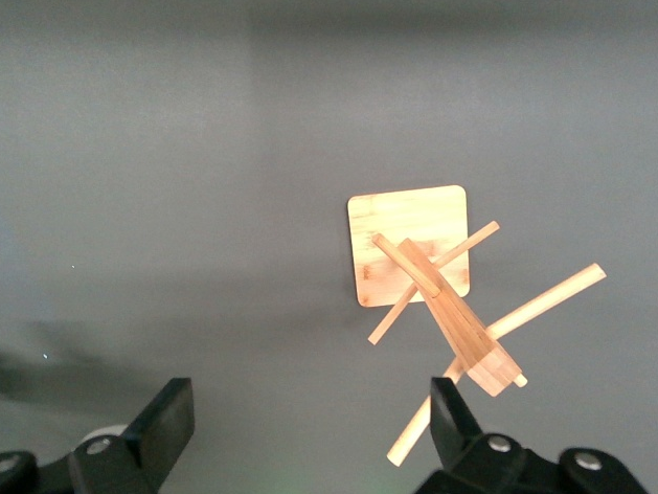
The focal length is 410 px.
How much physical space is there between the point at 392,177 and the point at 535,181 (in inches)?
7.74

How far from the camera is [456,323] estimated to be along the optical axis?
11.39 inches

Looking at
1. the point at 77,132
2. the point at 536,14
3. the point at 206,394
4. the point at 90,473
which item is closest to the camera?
the point at 90,473

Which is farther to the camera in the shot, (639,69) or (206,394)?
(206,394)

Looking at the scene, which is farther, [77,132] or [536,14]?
[77,132]

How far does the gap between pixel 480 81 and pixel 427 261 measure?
0.844ft

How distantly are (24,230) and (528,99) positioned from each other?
0.726m

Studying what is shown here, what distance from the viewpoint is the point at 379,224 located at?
55.9 cm

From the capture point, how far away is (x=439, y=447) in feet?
0.445

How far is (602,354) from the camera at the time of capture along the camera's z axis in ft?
1.993

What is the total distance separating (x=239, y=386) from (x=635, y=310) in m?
0.608

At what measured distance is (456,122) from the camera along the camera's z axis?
539 millimetres

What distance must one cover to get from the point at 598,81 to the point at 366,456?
64.2 centimetres

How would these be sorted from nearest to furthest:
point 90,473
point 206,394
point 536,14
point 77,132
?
1. point 90,473
2. point 536,14
3. point 77,132
4. point 206,394

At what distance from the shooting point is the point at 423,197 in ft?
1.799

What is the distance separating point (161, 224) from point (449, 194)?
1.325 feet

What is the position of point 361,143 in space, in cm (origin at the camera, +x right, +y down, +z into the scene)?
(4.4, -13.9, 54.7)

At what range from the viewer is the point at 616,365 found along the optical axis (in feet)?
2.005

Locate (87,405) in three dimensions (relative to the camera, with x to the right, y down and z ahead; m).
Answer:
(-0.384, 0.252, 0.638)

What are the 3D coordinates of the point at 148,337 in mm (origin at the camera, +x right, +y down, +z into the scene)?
(-275, 138, 612)

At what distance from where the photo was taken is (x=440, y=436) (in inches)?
5.25

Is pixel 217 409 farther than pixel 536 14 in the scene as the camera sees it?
Yes

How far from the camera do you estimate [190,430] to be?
0.494 ft
